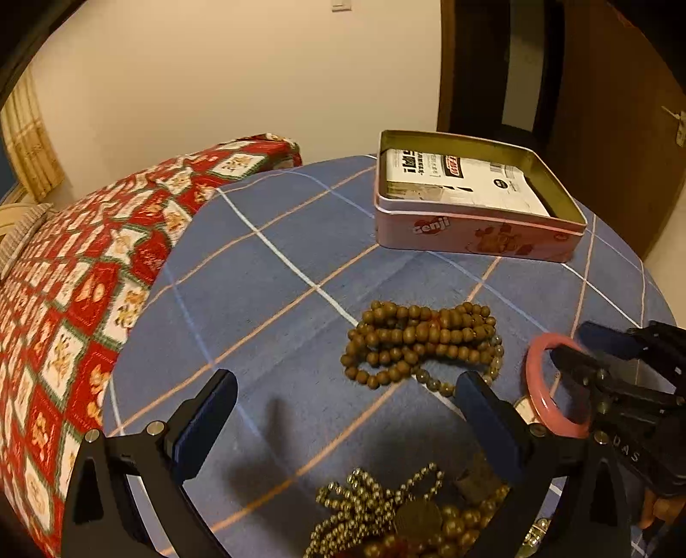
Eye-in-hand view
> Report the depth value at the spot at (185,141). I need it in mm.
Maybe 1172 millimetres.
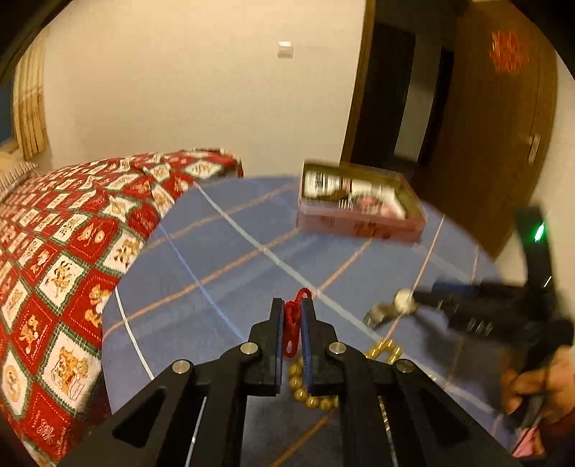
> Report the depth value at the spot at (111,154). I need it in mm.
Maybe 1307 millimetres.
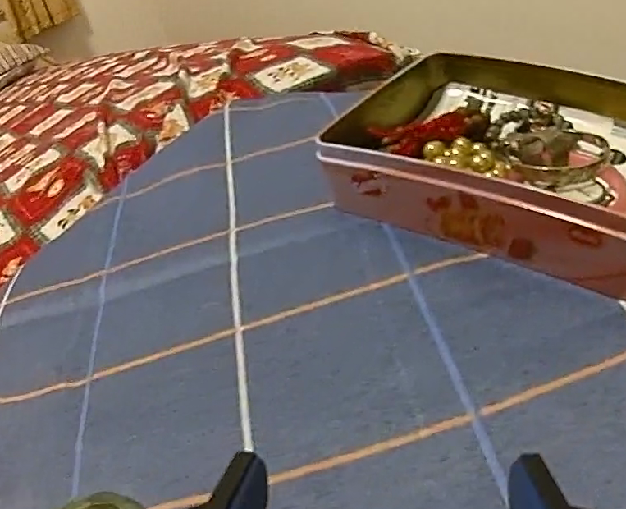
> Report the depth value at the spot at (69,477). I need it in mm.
Maybe 202 millimetres.
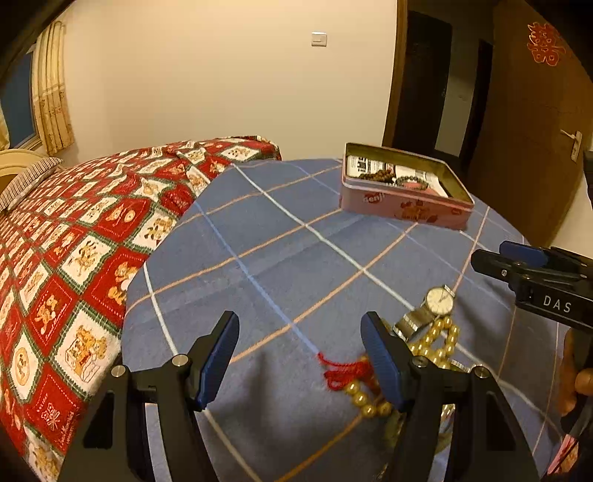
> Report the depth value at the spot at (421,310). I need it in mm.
Maybe 171 millimetres.
